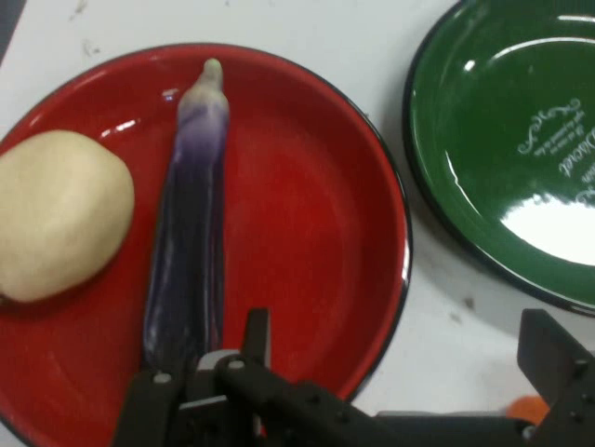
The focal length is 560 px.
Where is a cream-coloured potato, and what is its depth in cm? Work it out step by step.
Pixel: (67, 191)
Edges: (66, 131), (66, 288)
Size in the image = 288 − 131 = 157 px
Actual size ≈ 8.2 cm
Distance from the camera = focal length × actual size ÷ size in the image = 560 × 8.2 ÷ 157 = 29.2 cm
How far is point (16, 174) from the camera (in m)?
0.28
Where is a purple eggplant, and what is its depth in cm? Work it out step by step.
Pixel: (182, 328)
Edges: (160, 214), (222, 218)
Size in the image = √((222 − 160)² + (218 − 214)²) = 62 px
Actual size ≈ 3.4 cm
Distance from the camera = focal length × actual size ÷ size in the image = 560 × 3.4 ÷ 62 = 30.7 cm
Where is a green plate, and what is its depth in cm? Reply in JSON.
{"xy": [498, 125], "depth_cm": 34.9}
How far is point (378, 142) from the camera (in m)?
0.31
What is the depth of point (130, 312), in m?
0.32
